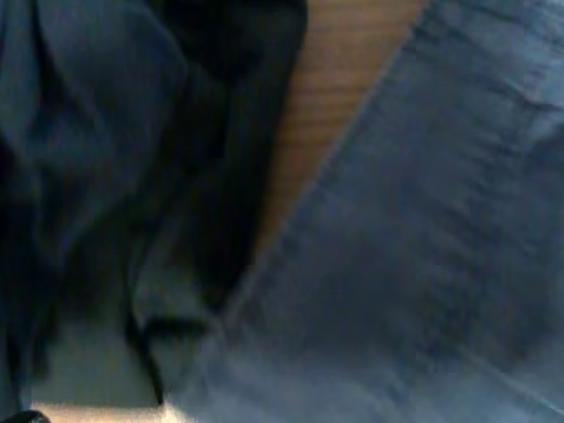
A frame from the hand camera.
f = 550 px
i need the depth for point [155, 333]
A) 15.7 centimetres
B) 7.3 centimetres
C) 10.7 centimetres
A
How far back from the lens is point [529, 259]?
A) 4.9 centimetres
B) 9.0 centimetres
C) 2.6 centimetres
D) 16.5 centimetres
D
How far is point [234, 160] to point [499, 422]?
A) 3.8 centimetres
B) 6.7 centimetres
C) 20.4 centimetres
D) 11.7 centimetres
D
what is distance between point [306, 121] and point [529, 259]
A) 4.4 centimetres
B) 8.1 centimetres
B
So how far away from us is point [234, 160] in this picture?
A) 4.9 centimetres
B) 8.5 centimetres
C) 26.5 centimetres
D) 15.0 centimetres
D
